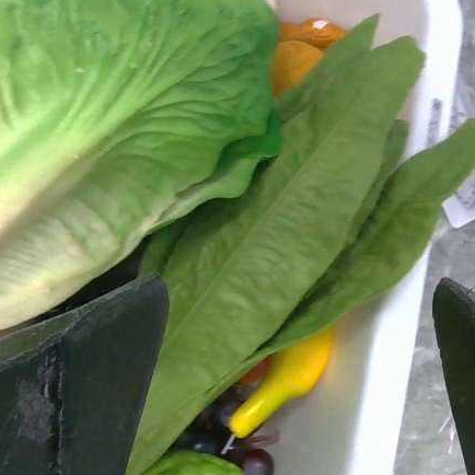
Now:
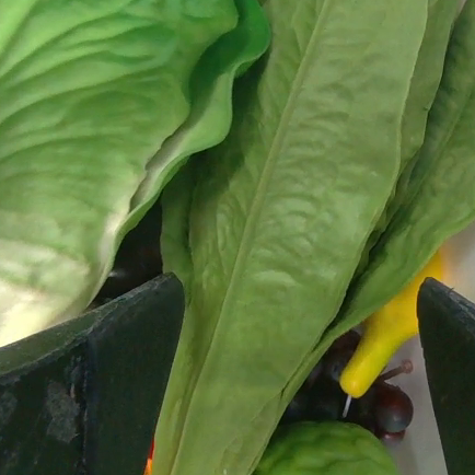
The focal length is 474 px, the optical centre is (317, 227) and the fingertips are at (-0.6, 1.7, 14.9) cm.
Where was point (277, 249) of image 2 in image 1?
[245, 279]
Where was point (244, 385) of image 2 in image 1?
[180, 378]
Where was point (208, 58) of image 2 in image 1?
[232, 147]
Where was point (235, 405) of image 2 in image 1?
[167, 393]
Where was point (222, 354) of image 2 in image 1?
[173, 349]
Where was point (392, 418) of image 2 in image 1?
[255, 472]
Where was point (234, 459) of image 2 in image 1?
[142, 446]
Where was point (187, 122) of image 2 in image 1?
[209, 179]
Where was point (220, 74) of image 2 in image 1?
[241, 158]
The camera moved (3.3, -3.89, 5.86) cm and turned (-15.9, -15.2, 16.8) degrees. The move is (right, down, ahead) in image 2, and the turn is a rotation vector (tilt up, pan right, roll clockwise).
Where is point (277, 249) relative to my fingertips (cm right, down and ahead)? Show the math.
Match in image 1: (245, 279)
Lens distortion: small
Without the rotation = (245, 279) rotated by (15.9, 15.2, -16.8) degrees = (369, 148)
Shift in y = 148 - 249 = -101 px
Pixels from centre = 148 - 227 = -79 px
Depth = (focal length × move down - pixels from centre × move ahead) / shift = (474 × (-3.89) - (-79) × 5.86) / (-101) = (-1843.86 - (-462.94)) / (-101) = -1380.92 / (-101) = 13.7 cm
Right of the camera = (x - centre x) × depth / focal length = (277 - 317) × 13.7 / 474 = -1.2 cm
Down from the camera = (y - centre y) × depth / focal length = (249 - 227) × 13.7 / 474 = 0.6 cm
Offset = (right, down, depth) - fingertips = (-1.2, 0.6, 13.7) - (-0.6, 1.7, 14.9) = (-0.6, -1.1, -1.2) cm
Would closing now pinch that exact spot? maybe
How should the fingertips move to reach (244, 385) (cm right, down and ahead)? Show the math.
Match in image 1: (180, 378)
Lens distortion: small
Without the rotation = (180, 378) rotated by (15.9, 15.2, -16.8) degrees = (339, 253)
Shift in y = 253 - 385 = -132 px
Pixels from centre = 253 - 227 = 26 px
Depth = (focal length × move down - pixels from centre × move ahead) / shift = (474 × (-3.89) - 26 × 5.86) / (-132) = (-1843.86 - 152.36) / (-132) = -1996.22 / (-132) = 15.1 cm
Right of the camera = (x - centre x) × depth / focal length = (244 - 317) × 15.1 / 474 = -2.3 cm
Down from the camera = (y - centre y) × depth / focal length = (385 - 227) × 15.1 / 474 = 5.0 cm
Offset = (right, down, depth) - fingertips = (-2.3, 5.0, 15.1) - (-0.6, 1.7, 14.9) = (-1.7, 3.3, 0.2) cm
Would closing now pinch that exact spot? no
